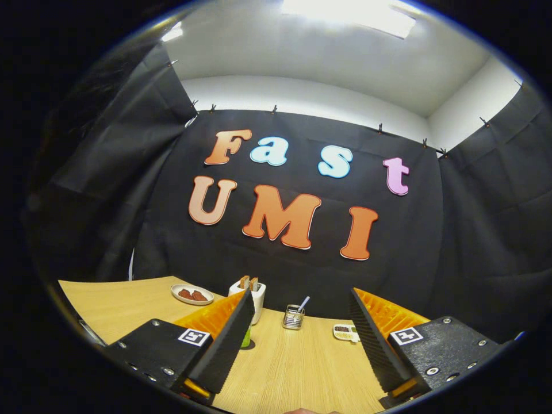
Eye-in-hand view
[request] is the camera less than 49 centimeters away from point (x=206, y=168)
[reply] No
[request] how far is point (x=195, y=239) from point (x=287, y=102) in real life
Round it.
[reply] 173 centimeters
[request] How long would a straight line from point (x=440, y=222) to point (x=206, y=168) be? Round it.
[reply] 145 centimeters
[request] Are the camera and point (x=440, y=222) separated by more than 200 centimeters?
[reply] No
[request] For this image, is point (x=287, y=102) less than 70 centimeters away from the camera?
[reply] No
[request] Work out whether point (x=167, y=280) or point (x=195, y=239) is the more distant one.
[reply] Point (x=195, y=239)
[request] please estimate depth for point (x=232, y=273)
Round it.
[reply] 86 centimeters
